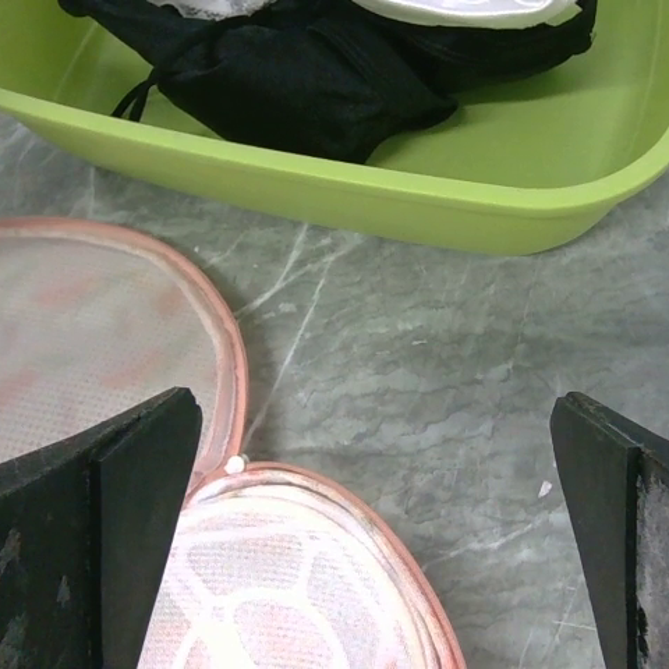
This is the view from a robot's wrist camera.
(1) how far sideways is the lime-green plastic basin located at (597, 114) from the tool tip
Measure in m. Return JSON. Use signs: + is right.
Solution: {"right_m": 0.109}
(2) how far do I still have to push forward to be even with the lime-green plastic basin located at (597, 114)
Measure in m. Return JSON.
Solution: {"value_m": 0.207}
